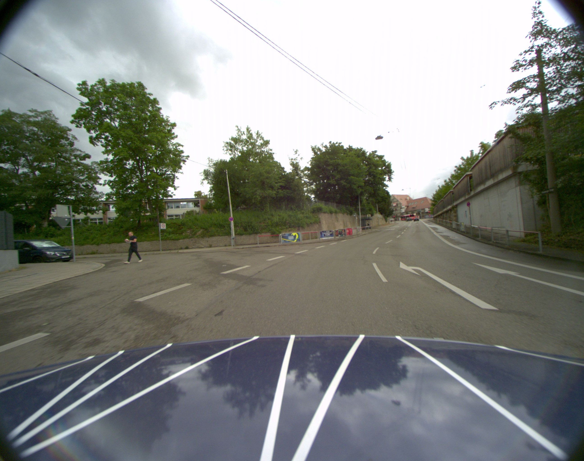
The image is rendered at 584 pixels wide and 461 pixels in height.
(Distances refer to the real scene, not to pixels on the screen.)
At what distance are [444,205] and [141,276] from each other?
56.1 metres

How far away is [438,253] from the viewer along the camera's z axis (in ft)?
39.8

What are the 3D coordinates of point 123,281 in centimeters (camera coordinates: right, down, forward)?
(-623, 179, 754)

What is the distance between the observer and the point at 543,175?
1112 cm

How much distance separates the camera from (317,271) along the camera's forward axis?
8567 mm

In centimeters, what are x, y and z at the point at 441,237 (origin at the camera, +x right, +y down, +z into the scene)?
(1523, 48, 2110)

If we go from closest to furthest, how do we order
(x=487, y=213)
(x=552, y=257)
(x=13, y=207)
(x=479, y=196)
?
(x=552, y=257), (x=487, y=213), (x=479, y=196), (x=13, y=207)

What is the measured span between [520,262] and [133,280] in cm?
1579

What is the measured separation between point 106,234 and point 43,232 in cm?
682

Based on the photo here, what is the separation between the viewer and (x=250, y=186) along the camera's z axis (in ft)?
91.8

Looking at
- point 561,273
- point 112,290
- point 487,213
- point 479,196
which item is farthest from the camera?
point 479,196

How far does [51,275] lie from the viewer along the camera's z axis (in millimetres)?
9565

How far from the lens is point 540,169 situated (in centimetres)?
1128

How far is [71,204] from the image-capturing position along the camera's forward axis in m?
26.8

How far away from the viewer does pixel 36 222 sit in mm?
23886

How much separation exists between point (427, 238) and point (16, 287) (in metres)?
27.8

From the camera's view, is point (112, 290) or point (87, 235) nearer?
point (112, 290)

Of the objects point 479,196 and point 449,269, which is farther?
point 479,196

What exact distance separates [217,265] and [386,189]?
48.7 metres

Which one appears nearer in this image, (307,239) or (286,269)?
(286,269)

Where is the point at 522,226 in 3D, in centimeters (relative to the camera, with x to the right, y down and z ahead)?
(1457, -42, 1304)

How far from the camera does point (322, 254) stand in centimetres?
1340

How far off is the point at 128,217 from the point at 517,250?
108 ft
